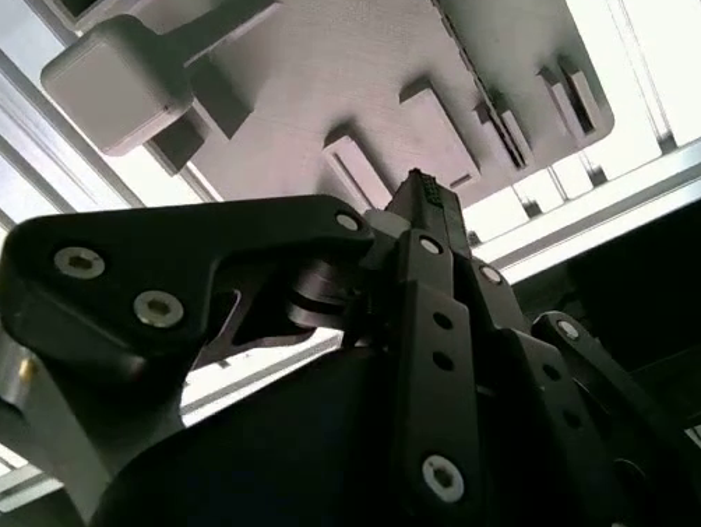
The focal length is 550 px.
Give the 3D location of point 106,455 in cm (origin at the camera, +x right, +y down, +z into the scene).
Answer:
(-3.0, 2.3, 7.0)

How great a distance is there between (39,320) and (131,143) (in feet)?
0.317

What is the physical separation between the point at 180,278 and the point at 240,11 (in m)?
0.171

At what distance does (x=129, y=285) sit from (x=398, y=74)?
0.736ft

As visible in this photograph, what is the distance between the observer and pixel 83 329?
0.231 ft

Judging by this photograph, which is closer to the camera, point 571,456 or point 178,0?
point 571,456

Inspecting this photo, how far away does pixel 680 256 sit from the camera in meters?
1.084

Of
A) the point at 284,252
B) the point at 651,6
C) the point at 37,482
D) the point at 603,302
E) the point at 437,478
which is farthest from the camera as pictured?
the point at 603,302

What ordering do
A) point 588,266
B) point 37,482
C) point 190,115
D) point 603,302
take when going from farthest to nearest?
point 588,266 > point 603,302 > point 37,482 > point 190,115

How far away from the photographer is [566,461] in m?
0.072

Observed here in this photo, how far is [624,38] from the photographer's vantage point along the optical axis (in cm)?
25.7

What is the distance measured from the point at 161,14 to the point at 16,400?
236mm

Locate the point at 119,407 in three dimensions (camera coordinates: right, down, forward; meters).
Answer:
(-0.030, 0.019, 0.075)

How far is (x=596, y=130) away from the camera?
256 mm

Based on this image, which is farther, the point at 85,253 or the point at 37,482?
the point at 37,482

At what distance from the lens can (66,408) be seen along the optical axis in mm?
73

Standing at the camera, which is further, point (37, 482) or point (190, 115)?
point (37, 482)

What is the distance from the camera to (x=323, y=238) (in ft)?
0.346

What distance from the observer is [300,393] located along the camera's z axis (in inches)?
3.00

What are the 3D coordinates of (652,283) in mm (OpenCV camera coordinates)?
(617, 40, 1087)

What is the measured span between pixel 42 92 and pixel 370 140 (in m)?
0.179

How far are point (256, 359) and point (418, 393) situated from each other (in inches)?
13.34

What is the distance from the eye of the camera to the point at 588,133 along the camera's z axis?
0.257 metres
